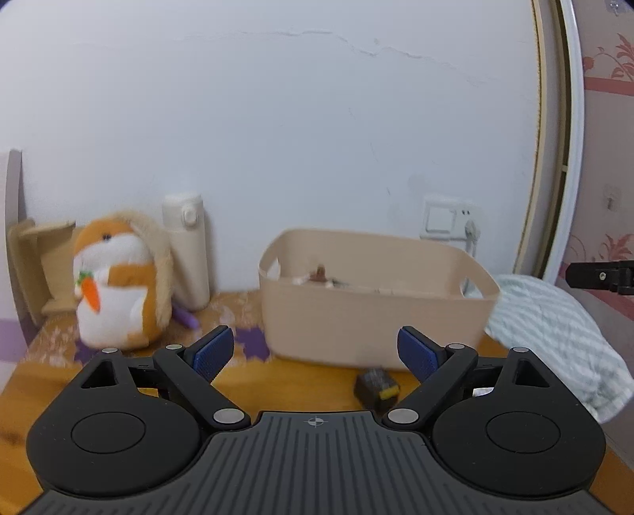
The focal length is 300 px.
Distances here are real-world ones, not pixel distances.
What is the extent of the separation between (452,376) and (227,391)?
28.4 centimetres

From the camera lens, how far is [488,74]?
49.1 centimetres

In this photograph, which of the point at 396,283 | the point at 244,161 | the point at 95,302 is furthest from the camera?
the point at 396,283

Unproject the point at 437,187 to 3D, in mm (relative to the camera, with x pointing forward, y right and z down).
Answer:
(561, 249, -150)

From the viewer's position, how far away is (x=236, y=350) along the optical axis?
14.39 inches

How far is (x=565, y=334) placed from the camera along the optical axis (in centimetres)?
36.9

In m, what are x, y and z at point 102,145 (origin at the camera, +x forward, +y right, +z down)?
(0.358, -0.344, -0.185)

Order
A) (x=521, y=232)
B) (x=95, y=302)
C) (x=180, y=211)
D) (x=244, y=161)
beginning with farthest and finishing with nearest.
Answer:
(x=521, y=232) → (x=244, y=161) → (x=180, y=211) → (x=95, y=302)

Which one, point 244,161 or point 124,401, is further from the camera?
point 244,161

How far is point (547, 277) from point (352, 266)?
23.26 inches

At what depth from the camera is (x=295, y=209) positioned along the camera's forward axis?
498 mm

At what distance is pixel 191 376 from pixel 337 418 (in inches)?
1.75

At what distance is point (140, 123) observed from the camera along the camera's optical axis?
0.368m

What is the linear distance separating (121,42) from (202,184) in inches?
11.80

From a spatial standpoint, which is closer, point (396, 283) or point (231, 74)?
point (231, 74)

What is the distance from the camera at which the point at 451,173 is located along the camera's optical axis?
1.831ft

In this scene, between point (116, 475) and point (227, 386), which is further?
point (227, 386)

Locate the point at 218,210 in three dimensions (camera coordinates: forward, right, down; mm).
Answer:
(461, -160, -80)

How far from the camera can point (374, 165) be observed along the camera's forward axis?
50.7 cm

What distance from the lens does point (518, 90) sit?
0.526 meters

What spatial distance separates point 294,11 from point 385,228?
0.438 meters

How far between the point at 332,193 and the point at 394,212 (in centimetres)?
13.5

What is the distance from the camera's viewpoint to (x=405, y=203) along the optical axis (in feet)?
1.817
